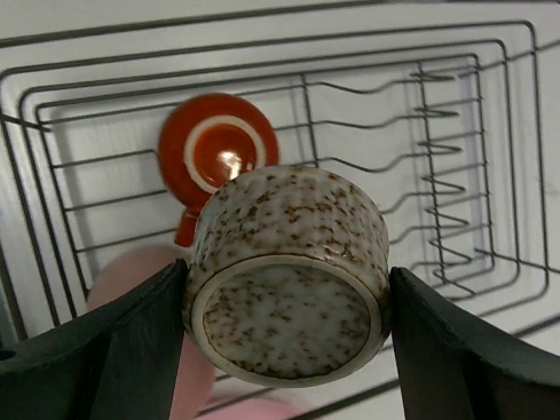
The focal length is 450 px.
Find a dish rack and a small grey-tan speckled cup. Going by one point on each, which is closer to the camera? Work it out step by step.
Dish rack: at (443, 101), depth ≈ 42.7 cm
Small grey-tan speckled cup: at (289, 284), depth ≈ 12.7 cm
Compare the depths: 12.7 < 42.7
Closer to the camera: small grey-tan speckled cup
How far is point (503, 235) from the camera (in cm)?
47.6
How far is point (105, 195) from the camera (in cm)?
33.5
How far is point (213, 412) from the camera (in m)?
0.38
